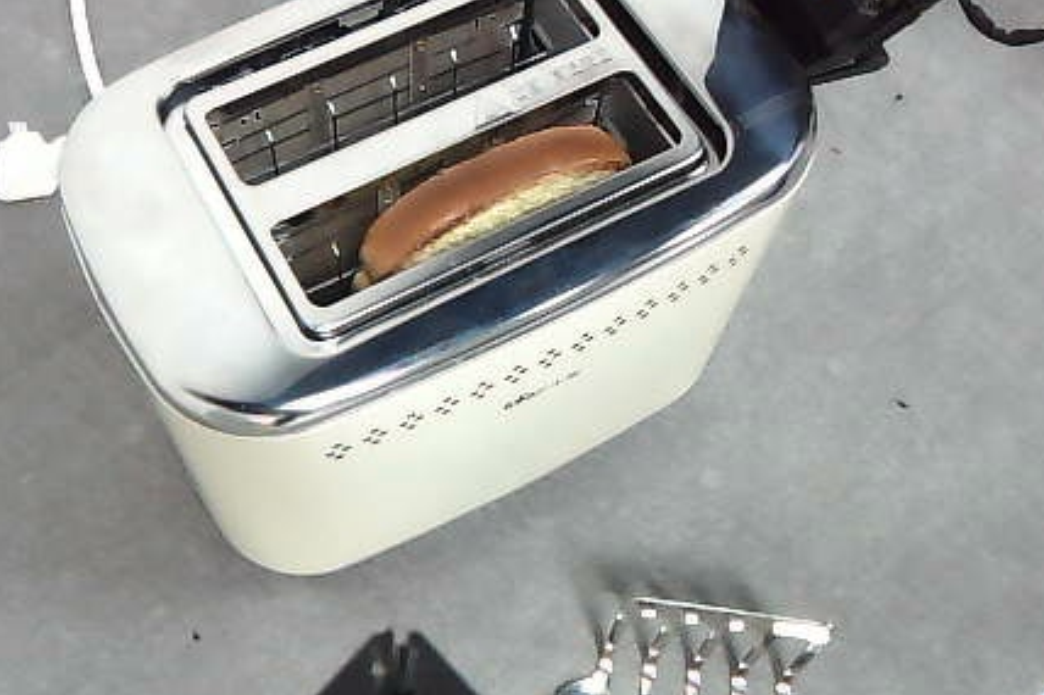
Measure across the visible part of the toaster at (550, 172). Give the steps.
True span ≈ 25.0 cm
Opposite edges: (134, 370), (791, 59)
Span in the image = √((791 - 134)² + (370 - 59)²) = 727 px
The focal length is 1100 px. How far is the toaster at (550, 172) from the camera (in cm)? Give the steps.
Depth = focal length × true span / span in the image = 1100 × 25.0 / 727 = 37.8 cm
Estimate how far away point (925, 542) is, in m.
0.51
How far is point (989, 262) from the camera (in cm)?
57.0
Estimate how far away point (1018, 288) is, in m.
0.56
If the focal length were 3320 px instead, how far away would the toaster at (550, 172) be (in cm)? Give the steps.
Depth = focal length × true span / span in the image = 3320 × 25.0 / 727 = 114.2 cm
